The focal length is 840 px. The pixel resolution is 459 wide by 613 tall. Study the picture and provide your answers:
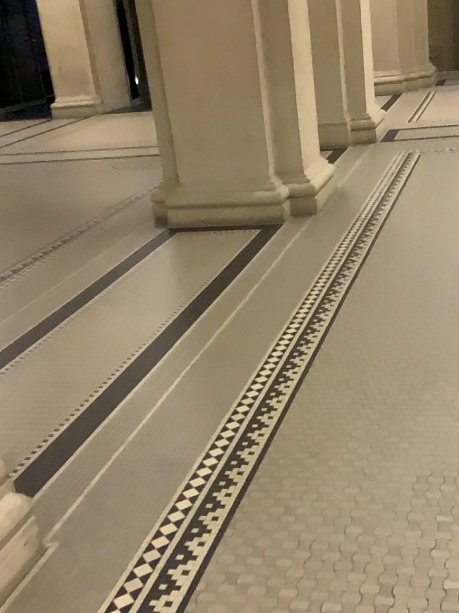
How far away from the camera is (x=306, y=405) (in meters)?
2.99

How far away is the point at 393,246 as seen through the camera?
464cm

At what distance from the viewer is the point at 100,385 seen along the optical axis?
3389 millimetres

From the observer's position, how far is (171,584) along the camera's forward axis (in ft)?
7.00

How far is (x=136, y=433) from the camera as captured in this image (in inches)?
116

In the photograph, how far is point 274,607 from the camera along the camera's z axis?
199cm

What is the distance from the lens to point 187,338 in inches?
149

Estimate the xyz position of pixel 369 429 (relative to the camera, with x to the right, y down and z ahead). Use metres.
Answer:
(0.46, 0.41, 2.76)

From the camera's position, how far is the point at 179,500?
251 cm

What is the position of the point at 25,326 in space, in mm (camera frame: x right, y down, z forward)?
(-998, 100, 4205)

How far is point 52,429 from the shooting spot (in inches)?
120

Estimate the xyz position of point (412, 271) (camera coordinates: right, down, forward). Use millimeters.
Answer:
(925, -181, 4219)
